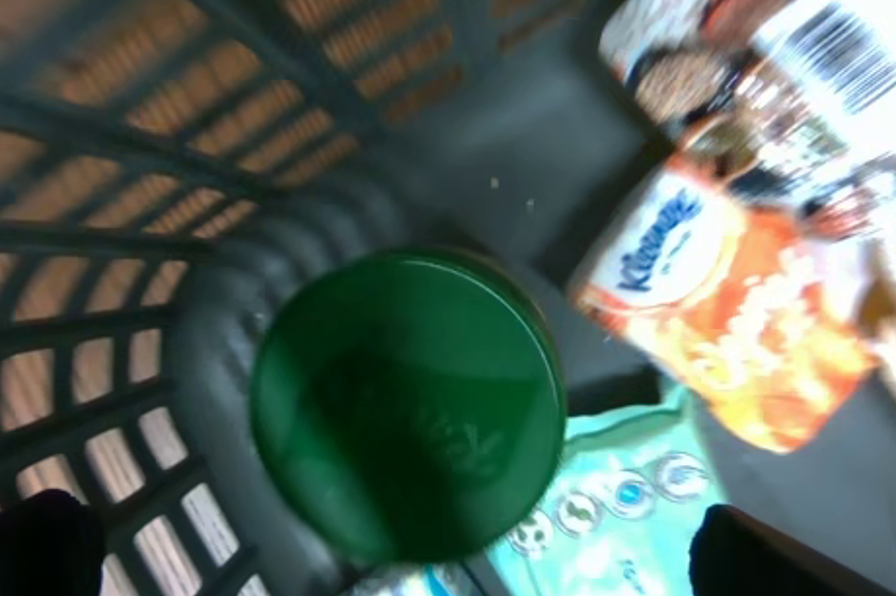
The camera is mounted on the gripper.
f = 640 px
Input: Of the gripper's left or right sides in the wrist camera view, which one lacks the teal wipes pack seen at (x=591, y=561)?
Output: left
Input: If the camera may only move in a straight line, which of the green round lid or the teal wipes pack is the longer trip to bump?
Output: the teal wipes pack
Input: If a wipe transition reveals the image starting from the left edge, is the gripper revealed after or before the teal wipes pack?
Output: before
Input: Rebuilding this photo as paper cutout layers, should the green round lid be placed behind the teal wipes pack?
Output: no
